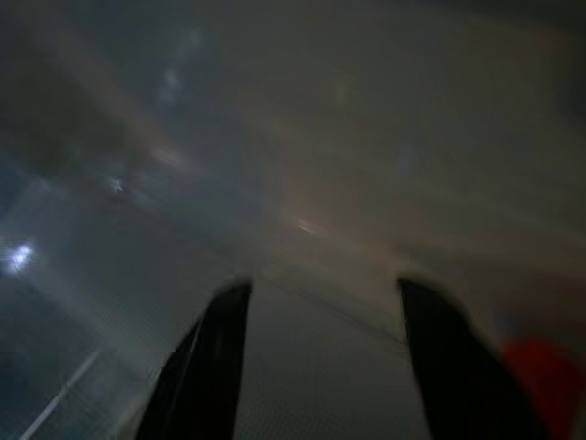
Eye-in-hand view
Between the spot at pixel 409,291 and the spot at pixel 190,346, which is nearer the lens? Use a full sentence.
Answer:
From the camera's viewpoint, the closer of the spot at pixel 190,346 and the spot at pixel 409,291 is the spot at pixel 190,346.
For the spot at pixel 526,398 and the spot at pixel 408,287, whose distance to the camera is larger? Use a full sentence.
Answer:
Measured from the camera, the farther of the spot at pixel 526,398 and the spot at pixel 408,287 is the spot at pixel 408,287.
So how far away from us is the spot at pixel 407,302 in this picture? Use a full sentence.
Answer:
The spot at pixel 407,302 appears at a camera distance of 0.102 metres.
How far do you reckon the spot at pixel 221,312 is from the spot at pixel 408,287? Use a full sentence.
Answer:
The 3D distance between the spot at pixel 221,312 and the spot at pixel 408,287 comes to 0.053 metres.
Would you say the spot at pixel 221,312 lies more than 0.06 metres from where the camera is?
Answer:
yes
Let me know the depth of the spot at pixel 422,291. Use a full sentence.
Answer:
From the viewpoint of this photo, the spot at pixel 422,291 is 0.101 metres away.
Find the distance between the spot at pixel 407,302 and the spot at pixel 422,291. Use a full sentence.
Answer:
The estimated distance from the spot at pixel 422,291 to the spot at pixel 407,302 is 0.005 metres.
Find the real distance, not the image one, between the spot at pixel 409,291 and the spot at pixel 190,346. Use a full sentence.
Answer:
As the crow flies, the spot at pixel 409,291 to the spot at pixel 190,346 is 0.060 metres.
